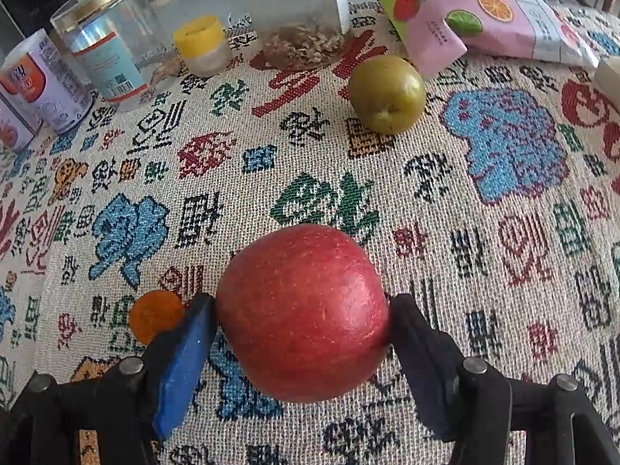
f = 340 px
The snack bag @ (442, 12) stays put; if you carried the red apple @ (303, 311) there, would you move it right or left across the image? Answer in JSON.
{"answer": "right"}
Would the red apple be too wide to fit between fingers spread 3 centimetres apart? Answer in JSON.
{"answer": true}
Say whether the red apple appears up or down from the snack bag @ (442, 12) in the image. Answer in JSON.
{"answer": "down"}
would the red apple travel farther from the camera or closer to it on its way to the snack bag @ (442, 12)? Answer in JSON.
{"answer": "farther"}
